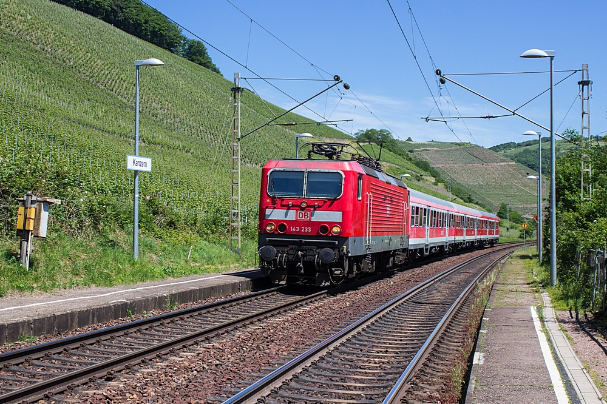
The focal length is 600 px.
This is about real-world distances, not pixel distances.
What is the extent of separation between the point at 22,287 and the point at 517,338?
960 cm

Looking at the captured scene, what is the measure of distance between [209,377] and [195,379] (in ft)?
0.59

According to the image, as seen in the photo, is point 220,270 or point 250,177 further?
point 250,177

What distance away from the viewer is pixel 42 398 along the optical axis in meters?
6.36

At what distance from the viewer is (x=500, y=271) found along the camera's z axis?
2625 cm

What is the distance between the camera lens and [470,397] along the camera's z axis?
627cm

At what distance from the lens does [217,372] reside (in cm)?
772

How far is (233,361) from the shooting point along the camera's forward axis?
836cm

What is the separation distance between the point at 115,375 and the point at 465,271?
21219 millimetres

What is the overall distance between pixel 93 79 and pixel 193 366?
3025 inches

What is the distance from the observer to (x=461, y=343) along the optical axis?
10.1 metres

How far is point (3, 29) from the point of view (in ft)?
262

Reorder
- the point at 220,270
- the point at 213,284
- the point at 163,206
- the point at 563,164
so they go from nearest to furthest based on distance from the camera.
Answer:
the point at 213,284 < the point at 220,270 < the point at 163,206 < the point at 563,164

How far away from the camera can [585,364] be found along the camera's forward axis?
7945 mm

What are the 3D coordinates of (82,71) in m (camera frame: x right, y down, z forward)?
(-29.01, -17.15, 78.88)

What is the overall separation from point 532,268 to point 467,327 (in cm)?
1816

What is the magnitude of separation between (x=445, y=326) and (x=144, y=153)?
4304 cm

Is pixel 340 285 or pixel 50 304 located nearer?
pixel 50 304

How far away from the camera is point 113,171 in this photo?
3403 cm

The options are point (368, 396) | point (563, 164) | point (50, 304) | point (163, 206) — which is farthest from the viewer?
point (563, 164)

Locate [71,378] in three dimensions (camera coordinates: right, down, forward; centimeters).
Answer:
(-269, 205, 696)

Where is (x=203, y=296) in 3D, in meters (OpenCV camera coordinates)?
(-2.43, 2.31, 14.63)

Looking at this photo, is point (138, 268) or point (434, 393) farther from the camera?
point (138, 268)
